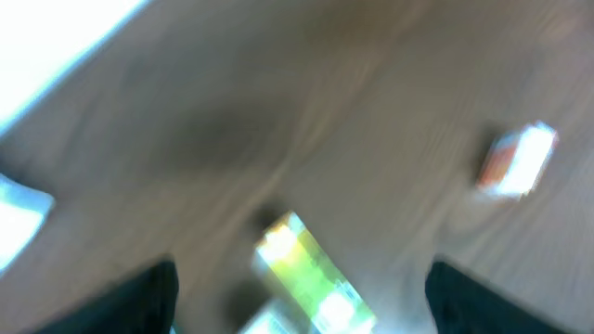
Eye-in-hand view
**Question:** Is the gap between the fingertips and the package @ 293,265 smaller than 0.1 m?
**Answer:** no

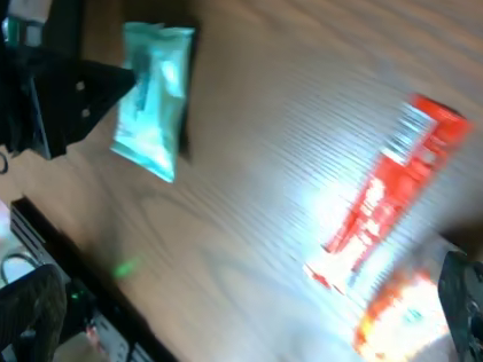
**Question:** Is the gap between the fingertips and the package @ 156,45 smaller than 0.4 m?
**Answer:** yes

